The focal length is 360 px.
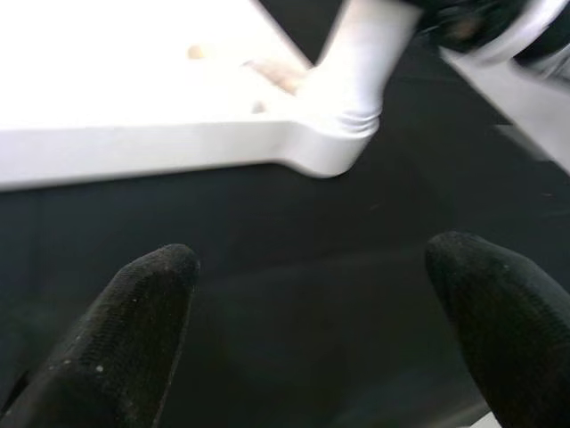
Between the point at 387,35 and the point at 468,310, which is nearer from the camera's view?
the point at 468,310

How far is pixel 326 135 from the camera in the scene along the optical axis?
20.6cm

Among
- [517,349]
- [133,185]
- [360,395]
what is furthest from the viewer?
[133,185]

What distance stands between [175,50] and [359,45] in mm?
111

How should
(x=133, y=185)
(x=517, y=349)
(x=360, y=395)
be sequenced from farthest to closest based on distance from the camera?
(x=133, y=185)
(x=360, y=395)
(x=517, y=349)

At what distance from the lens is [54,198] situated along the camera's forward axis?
6.58 inches

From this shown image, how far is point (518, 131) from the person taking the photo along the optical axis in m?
0.397

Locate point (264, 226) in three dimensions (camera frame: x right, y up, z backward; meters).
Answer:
(-0.012, -0.006, -0.194)

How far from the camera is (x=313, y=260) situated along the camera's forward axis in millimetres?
191

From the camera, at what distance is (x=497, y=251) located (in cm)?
8.0

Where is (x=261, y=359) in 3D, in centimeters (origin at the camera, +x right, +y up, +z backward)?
(-1.1, -6.0, -15.2)

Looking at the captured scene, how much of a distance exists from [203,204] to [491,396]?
5.91 inches

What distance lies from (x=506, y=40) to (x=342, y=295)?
0.464 feet

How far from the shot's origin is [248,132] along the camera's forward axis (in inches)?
7.92

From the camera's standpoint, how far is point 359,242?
0.209m

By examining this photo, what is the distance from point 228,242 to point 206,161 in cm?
5.1

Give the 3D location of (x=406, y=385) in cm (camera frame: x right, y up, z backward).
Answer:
(5.5, -7.8, -16.7)

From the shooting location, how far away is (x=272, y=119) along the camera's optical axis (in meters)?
0.198

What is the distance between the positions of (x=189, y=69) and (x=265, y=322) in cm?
14.8

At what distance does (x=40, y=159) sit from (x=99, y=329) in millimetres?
135

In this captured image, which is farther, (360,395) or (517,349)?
(360,395)

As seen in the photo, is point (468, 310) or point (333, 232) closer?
point (468, 310)

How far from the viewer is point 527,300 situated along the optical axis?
0.066 metres
